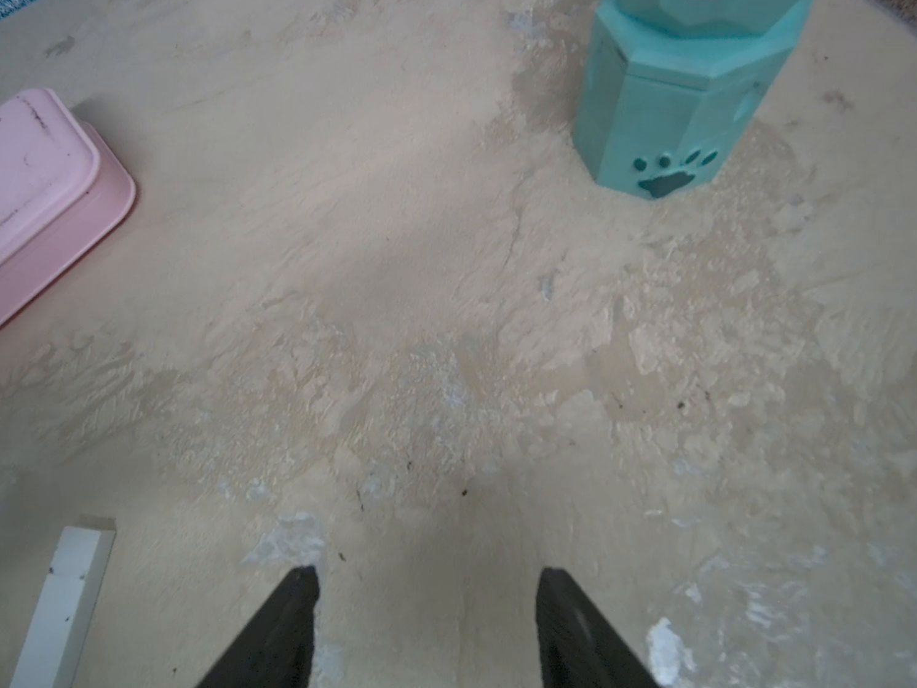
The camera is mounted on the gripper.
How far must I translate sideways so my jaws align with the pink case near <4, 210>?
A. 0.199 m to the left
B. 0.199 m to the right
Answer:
A. 0.199 m to the left
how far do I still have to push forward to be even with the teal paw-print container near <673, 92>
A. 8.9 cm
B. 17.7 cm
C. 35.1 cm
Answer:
A. 8.9 cm
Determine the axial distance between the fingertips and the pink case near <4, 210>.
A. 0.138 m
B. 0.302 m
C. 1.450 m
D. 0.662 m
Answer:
A. 0.138 m
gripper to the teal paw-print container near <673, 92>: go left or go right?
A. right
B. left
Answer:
A. right
